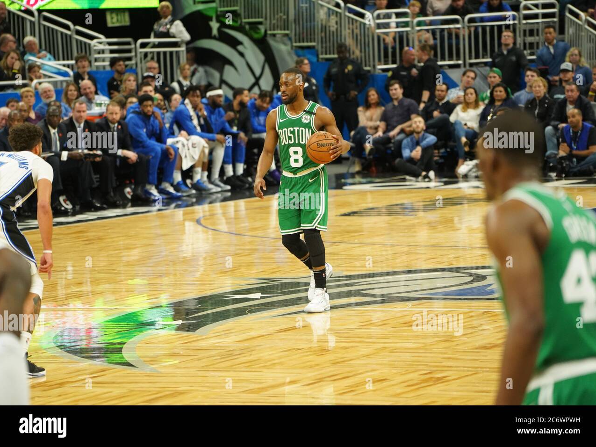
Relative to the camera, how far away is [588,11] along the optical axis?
21020mm

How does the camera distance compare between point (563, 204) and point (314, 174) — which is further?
point (314, 174)

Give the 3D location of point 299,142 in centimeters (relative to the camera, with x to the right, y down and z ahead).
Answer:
(1, -64, 757)

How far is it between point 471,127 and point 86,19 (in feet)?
30.5

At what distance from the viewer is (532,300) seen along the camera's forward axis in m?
2.56

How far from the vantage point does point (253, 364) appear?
5.82 m

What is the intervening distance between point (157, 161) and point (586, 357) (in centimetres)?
1303

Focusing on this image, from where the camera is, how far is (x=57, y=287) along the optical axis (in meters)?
8.71

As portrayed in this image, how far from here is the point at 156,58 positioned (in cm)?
2038

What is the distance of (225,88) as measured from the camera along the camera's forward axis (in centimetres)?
2217

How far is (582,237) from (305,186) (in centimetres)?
497

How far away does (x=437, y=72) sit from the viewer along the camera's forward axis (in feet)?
63.7

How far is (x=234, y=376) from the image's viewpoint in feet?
18.1

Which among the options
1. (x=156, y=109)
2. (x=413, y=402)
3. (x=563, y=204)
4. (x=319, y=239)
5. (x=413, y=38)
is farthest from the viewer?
(x=413, y=38)

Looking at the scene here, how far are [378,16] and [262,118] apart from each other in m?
5.40

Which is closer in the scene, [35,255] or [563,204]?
[563,204]

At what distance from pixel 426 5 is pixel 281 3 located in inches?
132

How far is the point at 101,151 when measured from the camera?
1445 centimetres

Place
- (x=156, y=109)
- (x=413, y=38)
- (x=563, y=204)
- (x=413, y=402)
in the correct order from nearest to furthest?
(x=563, y=204), (x=413, y=402), (x=156, y=109), (x=413, y=38)

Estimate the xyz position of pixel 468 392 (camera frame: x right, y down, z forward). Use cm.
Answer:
(89, 88, 499)

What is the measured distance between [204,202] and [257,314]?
812 cm

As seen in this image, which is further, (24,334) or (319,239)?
(319,239)
